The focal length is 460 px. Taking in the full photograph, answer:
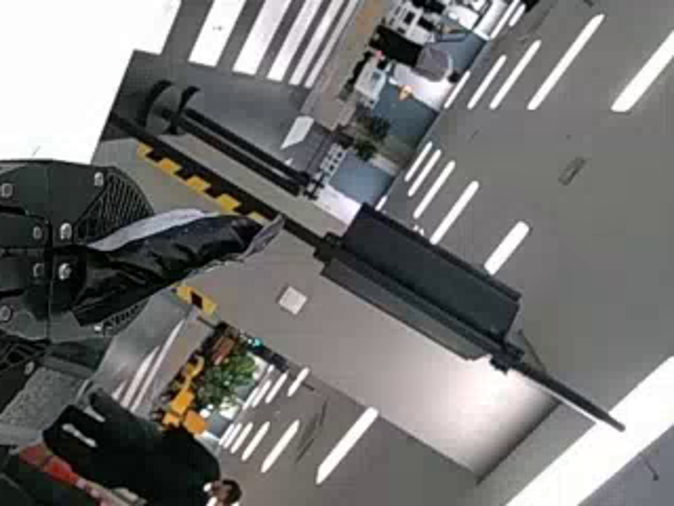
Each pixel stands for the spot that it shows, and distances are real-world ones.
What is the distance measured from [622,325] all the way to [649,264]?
0.374 m

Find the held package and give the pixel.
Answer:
(167, 254)

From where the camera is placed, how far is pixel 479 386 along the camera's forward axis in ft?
8.173

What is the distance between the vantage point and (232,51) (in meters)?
2.771

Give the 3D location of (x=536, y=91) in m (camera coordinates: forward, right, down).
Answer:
(6.087, 2.551, -2.086)

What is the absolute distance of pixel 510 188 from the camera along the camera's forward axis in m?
5.019

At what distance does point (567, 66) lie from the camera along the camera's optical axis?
5.534m

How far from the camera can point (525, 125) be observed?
5760 millimetres

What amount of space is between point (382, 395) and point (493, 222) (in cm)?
293.0

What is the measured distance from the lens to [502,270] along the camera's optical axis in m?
4.100

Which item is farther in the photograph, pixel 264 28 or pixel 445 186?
pixel 445 186

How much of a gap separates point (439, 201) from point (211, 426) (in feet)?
20.748

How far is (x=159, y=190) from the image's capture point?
2369 mm

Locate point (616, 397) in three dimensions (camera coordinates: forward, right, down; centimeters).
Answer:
(223.1, 129.2, 67.4)

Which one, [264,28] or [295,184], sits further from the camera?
[264,28]

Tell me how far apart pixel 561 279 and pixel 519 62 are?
19.575 feet

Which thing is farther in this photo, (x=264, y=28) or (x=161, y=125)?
(x=264, y=28)

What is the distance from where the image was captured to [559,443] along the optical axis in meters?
2.337
